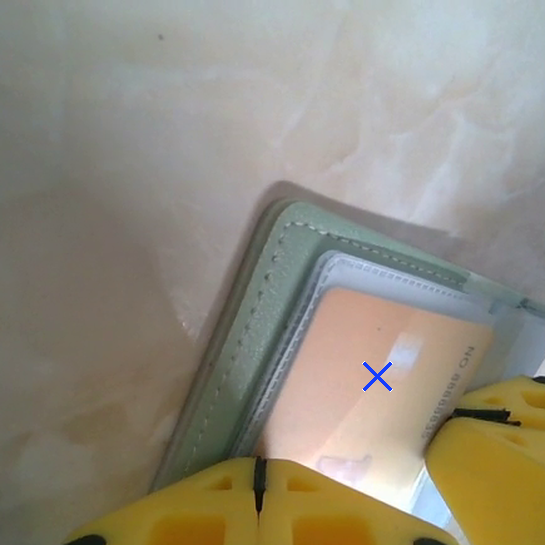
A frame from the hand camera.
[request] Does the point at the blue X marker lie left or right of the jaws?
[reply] right
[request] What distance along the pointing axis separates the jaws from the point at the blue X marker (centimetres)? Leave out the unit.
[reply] 1.2
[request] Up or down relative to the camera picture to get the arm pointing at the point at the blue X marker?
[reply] up
